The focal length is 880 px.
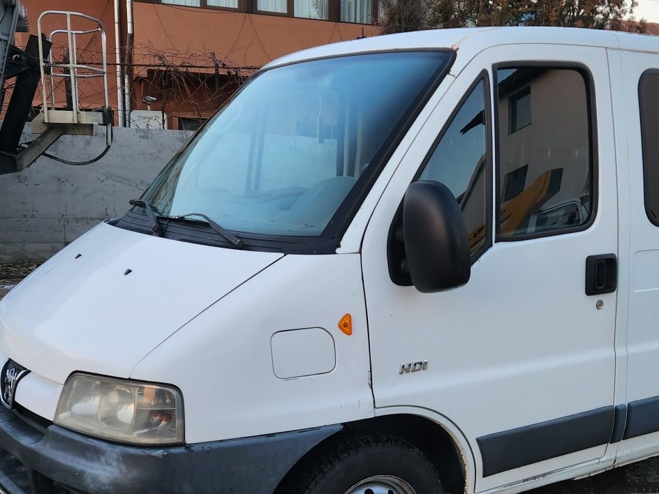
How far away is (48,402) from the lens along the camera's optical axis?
3153 millimetres

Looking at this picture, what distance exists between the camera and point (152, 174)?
13320mm

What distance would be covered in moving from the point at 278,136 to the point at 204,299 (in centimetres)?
96

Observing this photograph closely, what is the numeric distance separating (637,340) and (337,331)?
1.45 m

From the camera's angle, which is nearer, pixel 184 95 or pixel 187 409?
pixel 187 409

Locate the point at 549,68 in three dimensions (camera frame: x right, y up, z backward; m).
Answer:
(0.87, 0.71, -3.42)

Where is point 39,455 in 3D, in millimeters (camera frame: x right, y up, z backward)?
(-953, -704, -3092)

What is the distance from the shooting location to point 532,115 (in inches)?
132

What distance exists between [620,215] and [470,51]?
0.92m

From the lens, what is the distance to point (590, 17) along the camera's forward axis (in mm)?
14771

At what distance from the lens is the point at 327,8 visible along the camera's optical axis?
65.5 ft

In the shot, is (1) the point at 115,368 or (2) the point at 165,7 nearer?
(1) the point at 115,368

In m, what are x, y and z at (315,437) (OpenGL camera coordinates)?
(-0.04, -0.64, -2.94)

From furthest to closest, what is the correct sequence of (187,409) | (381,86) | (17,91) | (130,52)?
(130,52) → (17,91) → (381,86) → (187,409)

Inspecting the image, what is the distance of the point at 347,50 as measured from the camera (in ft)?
12.4

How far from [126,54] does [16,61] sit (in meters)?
9.21

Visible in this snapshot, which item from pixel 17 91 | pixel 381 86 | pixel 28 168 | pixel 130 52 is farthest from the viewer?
pixel 130 52

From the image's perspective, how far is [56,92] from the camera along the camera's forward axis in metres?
16.2

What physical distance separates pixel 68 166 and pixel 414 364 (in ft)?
35.6

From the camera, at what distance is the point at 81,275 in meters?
3.52

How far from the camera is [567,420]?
11.4 feet

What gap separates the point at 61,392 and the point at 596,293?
2021 mm

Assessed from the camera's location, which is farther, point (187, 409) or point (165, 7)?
point (165, 7)
